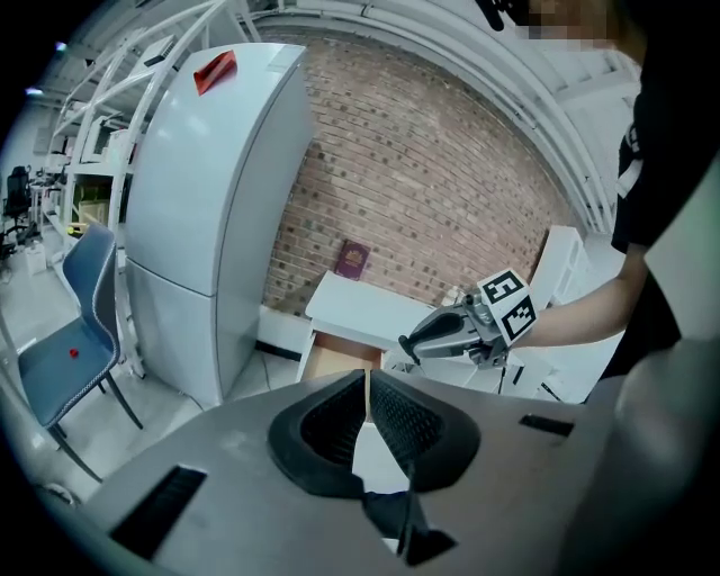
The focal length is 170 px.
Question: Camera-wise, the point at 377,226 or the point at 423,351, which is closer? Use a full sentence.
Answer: Weighing the point at 377,226 against the point at 423,351 for camera distance, the nearer is the point at 423,351.

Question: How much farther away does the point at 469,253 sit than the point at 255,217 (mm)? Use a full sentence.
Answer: The point at 469,253 sits deeper in the scene than the point at 255,217, by 542 millimetres.

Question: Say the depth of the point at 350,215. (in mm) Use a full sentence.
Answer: Along the camera's viewing axis, the point at 350,215 is 956 millimetres out.

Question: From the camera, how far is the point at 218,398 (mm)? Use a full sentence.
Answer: Along the camera's viewing axis, the point at 218,398 is 589 millimetres out.

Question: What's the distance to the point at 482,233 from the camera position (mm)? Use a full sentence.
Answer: The camera sees the point at 482,233 at a depth of 1080 millimetres.

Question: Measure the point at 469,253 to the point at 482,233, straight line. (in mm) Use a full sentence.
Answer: The Euclidean distance from the point at 469,253 to the point at 482,233 measures 185 millimetres.

